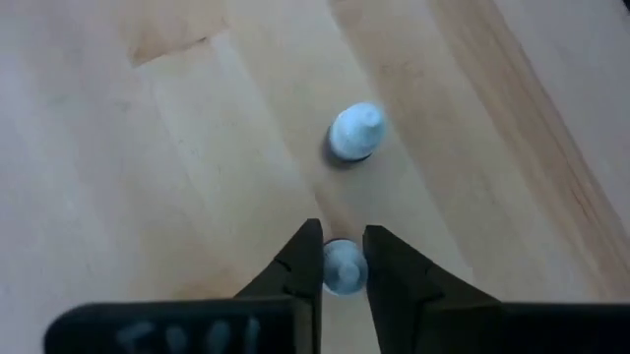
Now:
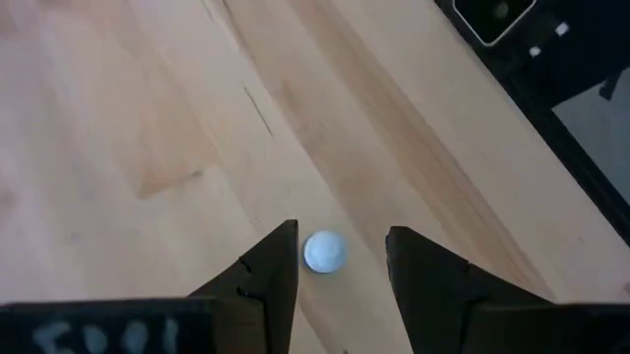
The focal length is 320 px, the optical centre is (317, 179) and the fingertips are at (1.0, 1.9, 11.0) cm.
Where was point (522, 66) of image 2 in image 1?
out of view
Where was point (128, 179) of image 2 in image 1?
[122, 39]
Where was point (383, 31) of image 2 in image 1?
out of view
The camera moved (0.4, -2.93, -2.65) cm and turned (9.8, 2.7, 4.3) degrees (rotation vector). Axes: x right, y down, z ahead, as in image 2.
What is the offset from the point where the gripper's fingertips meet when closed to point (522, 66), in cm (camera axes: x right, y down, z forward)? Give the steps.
Match in image 1: out of view, so can't triangulate
Depth by eye ≈ 21.7 cm
Right of the camera ≈ 14.1 cm
Down from the camera ≈ -7.8 cm
Offset = (right, down, depth) - fingertips = (14.1, -7.8, 21.7) - (1.0, 1.9, 11.0) = (13.1, -9.7, 10.7) cm
Would the fingertips close on that exact spot? no
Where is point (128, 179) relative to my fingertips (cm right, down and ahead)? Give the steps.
Match in image 1: (122, 39)
Lens distortion: small
With the camera's turn undone = (122, 39) rotated by (-9.8, -2.7, -4.3) degrees = (104, 112)
Shift in y = 112 - 179 = -67 px
Pixels from centre = 112 - 179 = -67 px
Depth = (focal length × move down - pixels from centre × move ahead) / shift = (320 × (-2.93) - (-67) × (-2.65)) / (-67) = (-937.6 - 177.55) / (-67) = -1115.15 / (-67) = 16.6 cm
Right of the camera = (x - centre x) × depth / focal length = (128 - 317) × 16.6 / 320 = -9.8 cm
Down from the camera = (y - centre y) × depth / focal length = (179 - 179) × 16.6 / 320 = 0.0 cm
Offset = (right, down, depth) - fingertips = (-9.8, 0.0, 16.6) - (1.0, 1.9, 11.0) = (-10.8, -1.9, 5.6) cm
Would the fingertips close on that exact spot? no
